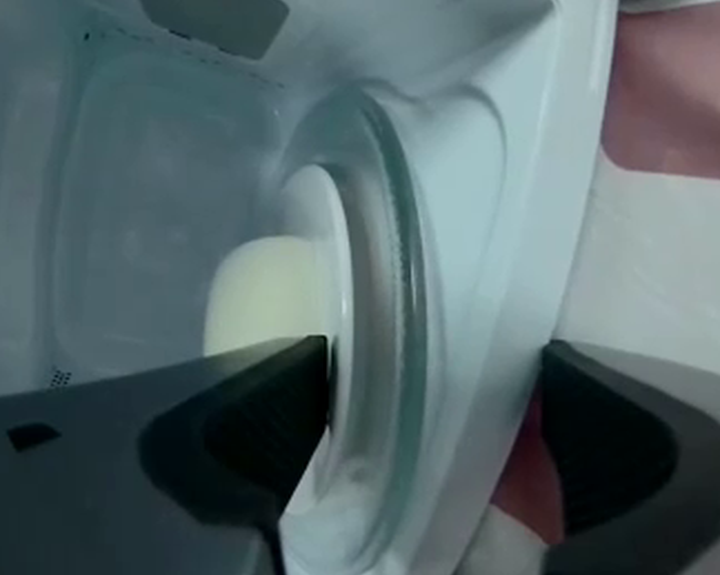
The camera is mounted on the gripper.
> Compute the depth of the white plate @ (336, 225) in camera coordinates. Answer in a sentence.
Seen from the camera, the white plate @ (336, 225) lies at a depth of 116 millimeters.
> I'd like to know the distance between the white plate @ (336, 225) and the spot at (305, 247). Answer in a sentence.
The distance from the white plate @ (336, 225) to the spot at (305, 247) is 29 millimeters.
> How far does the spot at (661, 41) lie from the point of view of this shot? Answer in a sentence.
From the viewpoint of this photo, the spot at (661, 41) is 59 millimeters away.
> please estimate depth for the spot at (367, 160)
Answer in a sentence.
In this image, the depth of the spot at (367, 160) is roughly 117 millimeters.
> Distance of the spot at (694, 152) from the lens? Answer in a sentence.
The camera depth at the spot at (694, 152) is 60 millimeters.
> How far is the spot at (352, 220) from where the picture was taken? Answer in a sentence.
In this image, the depth of the spot at (352, 220) is roughly 115 millimeters.
